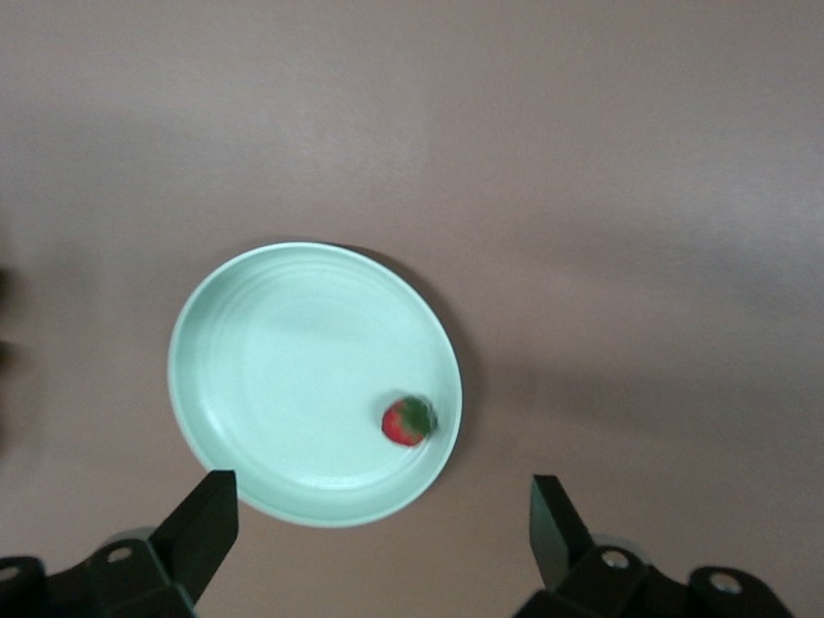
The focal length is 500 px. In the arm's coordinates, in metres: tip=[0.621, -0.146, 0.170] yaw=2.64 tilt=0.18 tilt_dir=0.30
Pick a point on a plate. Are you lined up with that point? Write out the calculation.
Plate: at (277, 374)
Spot straight below the gripper: (431, 356)
Offset right in the image ≈ -0.109 m
Offset up in the image ≈ -0.019 m
Image right, in the arm's axes = (cos(yaw), sin(yaw)) = (cos(2.64), sin(2.64)) = (-0.877, 0.481)
Image up, in the arm's axes = (-sin(yaw), cos(yaw)) = (-0.481, -0.877)
Move = offset right × image right + offset up × image up = -0.109 × (-0.877, 0.481) + (-0.019) × (-0.481, -0.877) = (0.105, -0.036) m
Goal = tip + move = (0.621, -0.146) + (0.105, -0.036) = (0.726, -0.182) m
Length of the move = √(0.105² + (-0.036)²) = 0.111 m
Lined up (within 0.02 m)? 0.111 ≥ 0.02, so no
